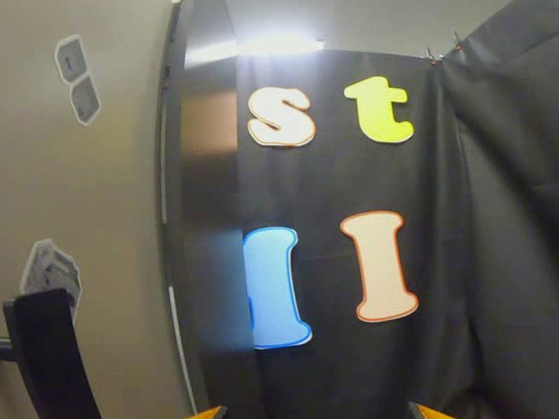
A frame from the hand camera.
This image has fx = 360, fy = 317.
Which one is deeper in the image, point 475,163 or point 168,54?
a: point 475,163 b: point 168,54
a

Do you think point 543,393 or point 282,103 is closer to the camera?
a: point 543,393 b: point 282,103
a

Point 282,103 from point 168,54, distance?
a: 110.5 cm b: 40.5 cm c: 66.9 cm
c

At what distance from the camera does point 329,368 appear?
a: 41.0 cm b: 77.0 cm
b

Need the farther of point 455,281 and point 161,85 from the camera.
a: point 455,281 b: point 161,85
a

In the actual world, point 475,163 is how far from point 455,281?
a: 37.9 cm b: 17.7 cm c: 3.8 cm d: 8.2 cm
a

